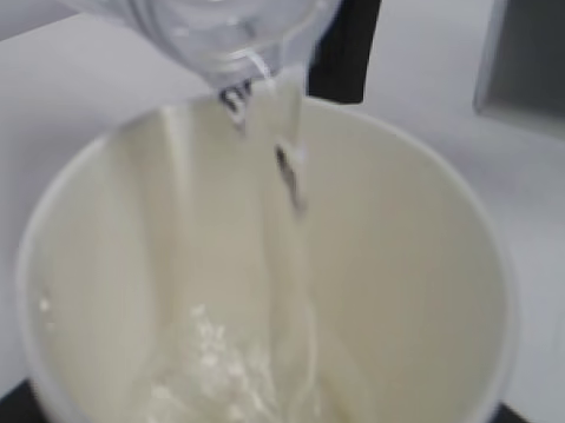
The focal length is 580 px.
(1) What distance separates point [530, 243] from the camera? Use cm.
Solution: 28.3 cm
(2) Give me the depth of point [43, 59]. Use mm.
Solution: 372 mm
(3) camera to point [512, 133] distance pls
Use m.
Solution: 0.348 m
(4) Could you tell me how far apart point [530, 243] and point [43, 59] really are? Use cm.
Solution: 30.9 cm
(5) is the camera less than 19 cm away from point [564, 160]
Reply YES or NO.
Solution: NO
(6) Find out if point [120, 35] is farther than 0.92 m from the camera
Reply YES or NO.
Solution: NO
